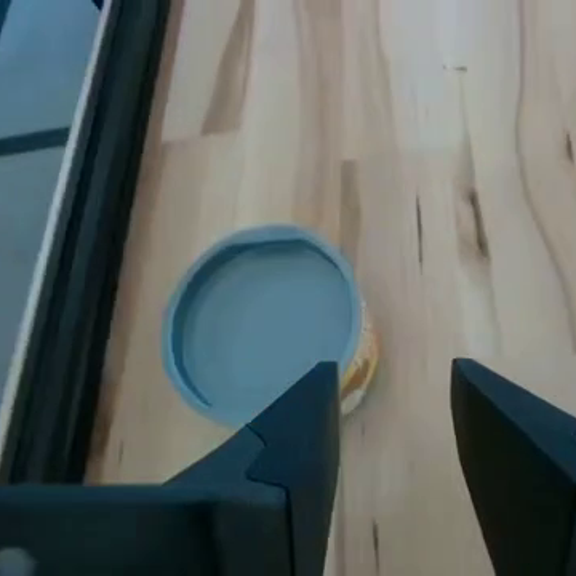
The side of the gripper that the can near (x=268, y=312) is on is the left.
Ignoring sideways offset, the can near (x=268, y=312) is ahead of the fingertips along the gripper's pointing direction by 0.053 meters.
